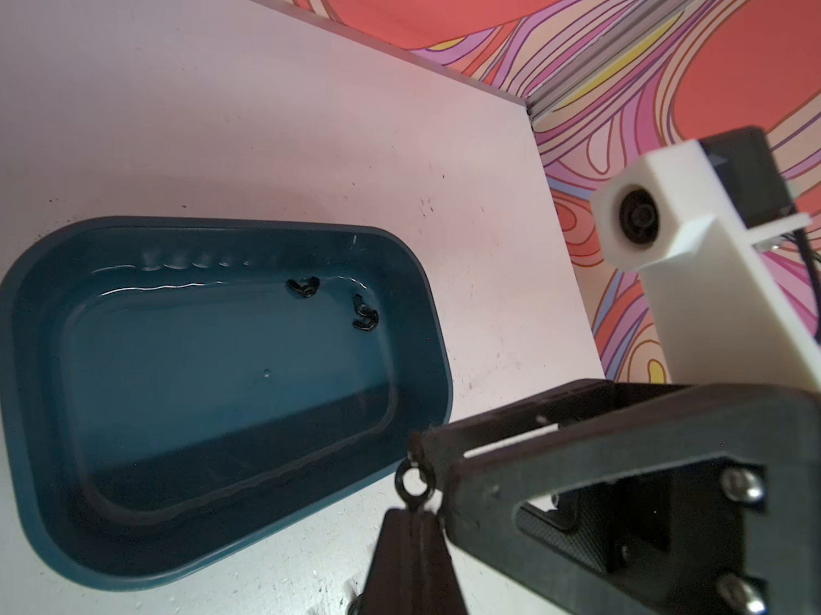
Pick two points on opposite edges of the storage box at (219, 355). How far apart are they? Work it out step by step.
Actual span ≈ 16.2 cm
Edges: (197, 219), (251, 544)
Span in the image = sqrt((251 - 197)^2 + (544 - 219)^2) = 329 px
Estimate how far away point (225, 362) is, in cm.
25.4
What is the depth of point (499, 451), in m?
0.092
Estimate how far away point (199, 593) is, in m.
0.220
